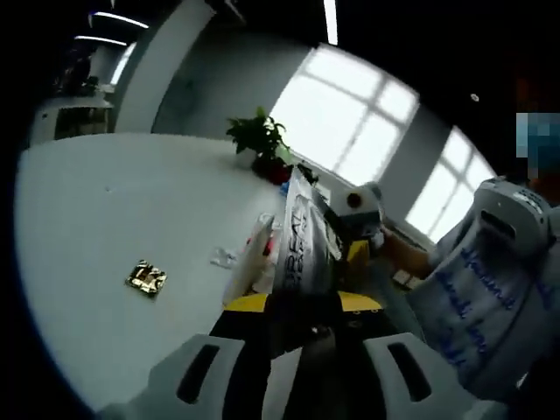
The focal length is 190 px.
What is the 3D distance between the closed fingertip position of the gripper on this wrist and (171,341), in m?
0.21

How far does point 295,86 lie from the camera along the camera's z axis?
2130mm

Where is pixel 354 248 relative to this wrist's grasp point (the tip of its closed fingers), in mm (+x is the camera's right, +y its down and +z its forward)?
(70, -11, 84)

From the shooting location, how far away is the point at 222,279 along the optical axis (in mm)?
319

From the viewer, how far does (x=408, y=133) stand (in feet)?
6.65

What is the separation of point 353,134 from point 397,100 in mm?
885

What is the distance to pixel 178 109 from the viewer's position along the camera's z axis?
221.6cm

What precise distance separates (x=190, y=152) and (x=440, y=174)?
291.7cm

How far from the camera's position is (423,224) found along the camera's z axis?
2.28m

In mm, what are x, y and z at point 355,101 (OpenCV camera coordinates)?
(780, -1518, 2066)

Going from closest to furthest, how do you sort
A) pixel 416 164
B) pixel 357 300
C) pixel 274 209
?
pixel 357 300
pixel 274 209
pixel 416 164

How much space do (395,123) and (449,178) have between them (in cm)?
116.0

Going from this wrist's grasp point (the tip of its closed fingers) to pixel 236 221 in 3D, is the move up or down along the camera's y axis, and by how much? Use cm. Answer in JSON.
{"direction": "up", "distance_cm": 3.2}

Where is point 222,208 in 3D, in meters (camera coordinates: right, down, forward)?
(-0.231, -0.021, 0.541)

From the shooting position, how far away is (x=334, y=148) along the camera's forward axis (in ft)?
7.53

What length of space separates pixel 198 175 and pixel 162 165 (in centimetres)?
16.0

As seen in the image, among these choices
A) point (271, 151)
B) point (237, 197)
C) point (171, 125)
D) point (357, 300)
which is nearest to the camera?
point (357, 300)

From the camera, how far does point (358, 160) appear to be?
2279 millimetres

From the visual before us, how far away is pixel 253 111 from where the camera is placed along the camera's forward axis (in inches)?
88.03

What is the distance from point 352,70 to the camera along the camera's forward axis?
192.5cm

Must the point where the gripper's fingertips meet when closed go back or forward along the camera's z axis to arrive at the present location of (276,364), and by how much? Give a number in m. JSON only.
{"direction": "forward", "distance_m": 0.092}

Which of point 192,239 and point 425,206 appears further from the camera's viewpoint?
point 425,206

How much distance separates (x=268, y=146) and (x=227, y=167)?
0.27m

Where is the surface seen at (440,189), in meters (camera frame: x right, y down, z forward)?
(2.088, -0.378, 2.101)

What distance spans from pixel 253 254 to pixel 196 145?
1.12 metres

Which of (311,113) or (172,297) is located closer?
(172,297)

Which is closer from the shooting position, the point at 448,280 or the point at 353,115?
the point at 448,280
